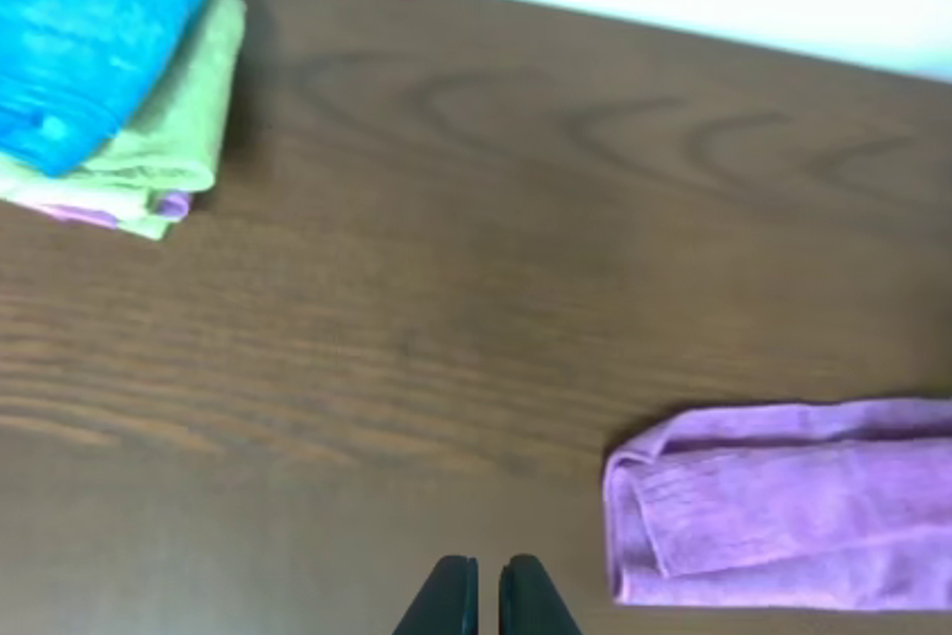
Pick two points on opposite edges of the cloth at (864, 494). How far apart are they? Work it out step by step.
Actual span ≈ 13.8 cm
Opposite edges: (864, 402), (864, 608)
Span in pixels = 608 − 402 = 206 px
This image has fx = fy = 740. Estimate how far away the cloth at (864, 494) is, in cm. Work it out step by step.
Depth = focal length × actual span ÷ span in pixels = 740 × 13.8 ÷ 206 = 49.6 cm
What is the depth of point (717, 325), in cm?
51.6
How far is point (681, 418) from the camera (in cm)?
47.3
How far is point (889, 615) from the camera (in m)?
0.481
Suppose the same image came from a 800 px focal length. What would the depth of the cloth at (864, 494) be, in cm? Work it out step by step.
Depth = focal length × actual span ÷ span in pixels = 800 × 13.8 ÷ 206 = 53.6 cm
